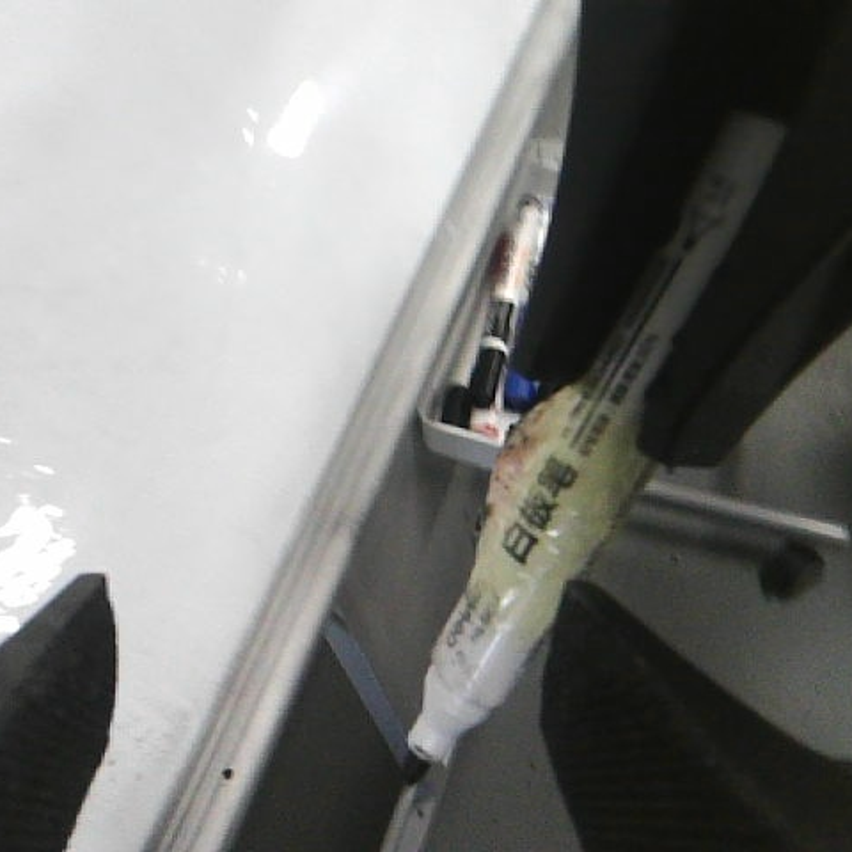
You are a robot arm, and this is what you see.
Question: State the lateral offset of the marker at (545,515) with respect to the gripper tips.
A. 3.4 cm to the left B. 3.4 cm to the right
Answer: B.

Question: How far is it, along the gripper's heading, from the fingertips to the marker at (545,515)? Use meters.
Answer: 0.022 m.

